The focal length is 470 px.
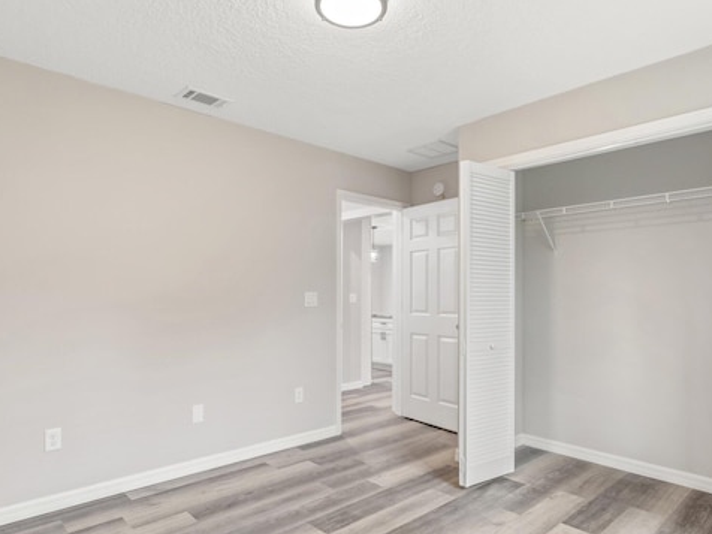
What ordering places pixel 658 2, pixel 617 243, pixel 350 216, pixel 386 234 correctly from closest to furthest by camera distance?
pixel 658 2 < pixel 617 243 < pixel 350 216 < pixel 386 234

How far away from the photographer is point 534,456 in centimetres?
372

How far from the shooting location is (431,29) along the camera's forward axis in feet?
7.96

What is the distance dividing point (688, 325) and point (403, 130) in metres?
2.54

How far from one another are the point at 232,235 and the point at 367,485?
2110 mm

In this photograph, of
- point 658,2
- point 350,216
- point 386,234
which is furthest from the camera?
point 386,234

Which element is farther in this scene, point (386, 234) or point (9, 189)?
point (386, 234)

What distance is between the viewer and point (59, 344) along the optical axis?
115 inches

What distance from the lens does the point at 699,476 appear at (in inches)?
119

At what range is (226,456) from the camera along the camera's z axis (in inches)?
142

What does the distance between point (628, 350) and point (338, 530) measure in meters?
2.45

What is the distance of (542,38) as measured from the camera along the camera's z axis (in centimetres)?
249

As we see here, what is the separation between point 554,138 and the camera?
3154 mm

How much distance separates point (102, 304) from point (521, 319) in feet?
10.7

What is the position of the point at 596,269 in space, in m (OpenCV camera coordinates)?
(1.90, 0.03, 3.65)

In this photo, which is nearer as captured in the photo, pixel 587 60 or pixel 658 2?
pixel 658 2

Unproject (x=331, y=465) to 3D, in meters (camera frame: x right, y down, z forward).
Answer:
(-0.18, 1.52, 3.56)

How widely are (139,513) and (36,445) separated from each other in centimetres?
73

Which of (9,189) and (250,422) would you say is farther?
(250,422)

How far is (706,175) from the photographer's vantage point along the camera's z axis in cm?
312

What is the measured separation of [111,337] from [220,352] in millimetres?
773

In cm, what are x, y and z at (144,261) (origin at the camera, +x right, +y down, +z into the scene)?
(-145, -4, 330)

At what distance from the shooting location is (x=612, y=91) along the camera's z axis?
2883 millimetres
